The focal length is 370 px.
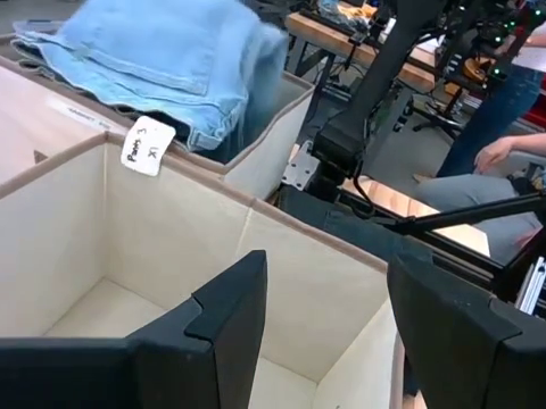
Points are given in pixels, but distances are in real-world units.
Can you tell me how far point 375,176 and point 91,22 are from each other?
2.108m

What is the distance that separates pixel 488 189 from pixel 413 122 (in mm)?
2047

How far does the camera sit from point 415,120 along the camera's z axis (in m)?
3.223

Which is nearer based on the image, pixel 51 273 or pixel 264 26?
pixel 51 273

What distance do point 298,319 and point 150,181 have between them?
188 mm

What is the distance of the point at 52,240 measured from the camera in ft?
1.040

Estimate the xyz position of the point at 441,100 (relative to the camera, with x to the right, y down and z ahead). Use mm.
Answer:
(1507, -927, 3203)

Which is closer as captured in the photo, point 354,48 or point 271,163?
point 271,163

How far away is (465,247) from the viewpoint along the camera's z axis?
0.647 meters

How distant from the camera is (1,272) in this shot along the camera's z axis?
0.919 ft

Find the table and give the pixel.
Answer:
(407, 71)

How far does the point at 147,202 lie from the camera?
344 millimetres

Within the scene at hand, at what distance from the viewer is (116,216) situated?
1.206 ft

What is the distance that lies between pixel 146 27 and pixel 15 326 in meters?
0.313

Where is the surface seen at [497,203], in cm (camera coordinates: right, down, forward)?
(34.3, -0.1, 54.1)

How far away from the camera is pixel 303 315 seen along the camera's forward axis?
34.7cm

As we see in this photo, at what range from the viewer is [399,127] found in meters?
3.028
